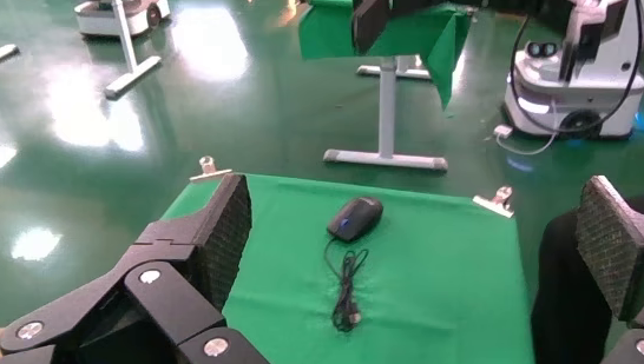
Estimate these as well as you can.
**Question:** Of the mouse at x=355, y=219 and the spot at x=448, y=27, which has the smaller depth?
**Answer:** mouse at x=355, y=219

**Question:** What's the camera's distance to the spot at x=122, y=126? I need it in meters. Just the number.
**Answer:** 2.234

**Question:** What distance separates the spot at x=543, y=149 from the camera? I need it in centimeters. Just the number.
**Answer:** 201.5

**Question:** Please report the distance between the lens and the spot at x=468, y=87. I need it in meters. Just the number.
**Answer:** 2.457

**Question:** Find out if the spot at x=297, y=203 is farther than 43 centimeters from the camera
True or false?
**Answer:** true

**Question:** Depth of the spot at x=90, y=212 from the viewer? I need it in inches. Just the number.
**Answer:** 70.7

